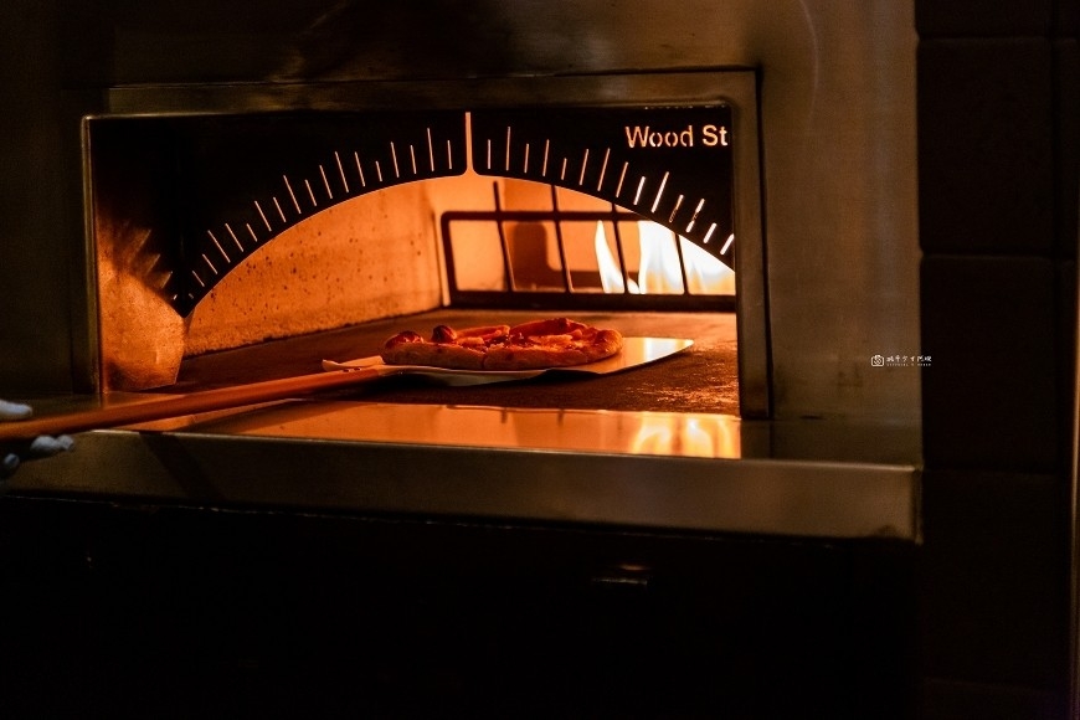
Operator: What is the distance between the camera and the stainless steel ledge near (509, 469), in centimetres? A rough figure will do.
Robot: 204 centimetres
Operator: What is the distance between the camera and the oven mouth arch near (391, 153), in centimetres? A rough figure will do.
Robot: 230 centimetres
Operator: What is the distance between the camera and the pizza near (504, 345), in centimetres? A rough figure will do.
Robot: 251 centimetres
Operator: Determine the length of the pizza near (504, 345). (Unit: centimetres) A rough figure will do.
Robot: 28 centimetres
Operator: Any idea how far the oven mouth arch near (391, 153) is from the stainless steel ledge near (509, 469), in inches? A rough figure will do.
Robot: 18 inches
